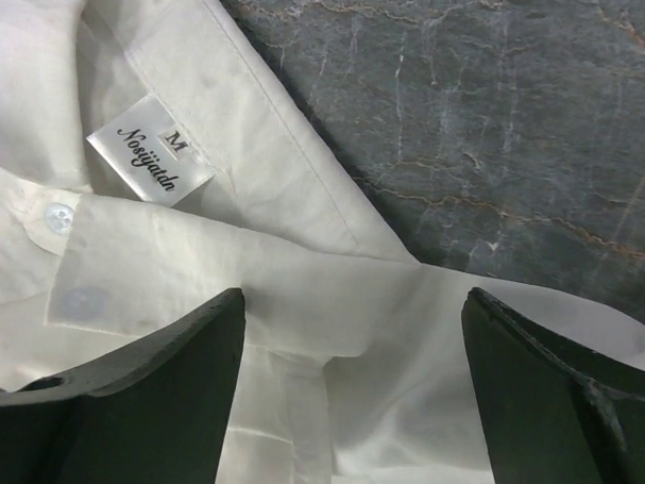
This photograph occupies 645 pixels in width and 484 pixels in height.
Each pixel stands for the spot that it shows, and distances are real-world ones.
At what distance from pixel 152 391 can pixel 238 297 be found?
5.8 centimetres

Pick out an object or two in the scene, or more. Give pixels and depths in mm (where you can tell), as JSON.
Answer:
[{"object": "clear round button", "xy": [58, 217]}, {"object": "collar", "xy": [228, 106], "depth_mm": 155}]

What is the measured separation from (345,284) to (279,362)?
0.115ft

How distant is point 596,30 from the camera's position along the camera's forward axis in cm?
13.3

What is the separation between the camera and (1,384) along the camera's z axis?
0.476 ft

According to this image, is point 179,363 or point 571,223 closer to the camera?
point 179,363

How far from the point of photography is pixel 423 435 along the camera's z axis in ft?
0.453

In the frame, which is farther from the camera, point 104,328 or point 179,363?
point 104,328

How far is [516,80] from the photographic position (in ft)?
0.464

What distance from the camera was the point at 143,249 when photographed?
15.5 centimetres

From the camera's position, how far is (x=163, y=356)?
0.092m

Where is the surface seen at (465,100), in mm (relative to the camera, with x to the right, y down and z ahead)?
(47, -46, 146)

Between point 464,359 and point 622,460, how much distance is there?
0.283 ft

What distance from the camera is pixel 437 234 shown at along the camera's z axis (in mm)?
154

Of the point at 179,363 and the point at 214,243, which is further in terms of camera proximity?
the point at 214,243

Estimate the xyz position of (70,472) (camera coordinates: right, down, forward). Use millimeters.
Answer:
(-33, 31, 63)

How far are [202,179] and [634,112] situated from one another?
0.141 meters

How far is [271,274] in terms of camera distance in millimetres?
147
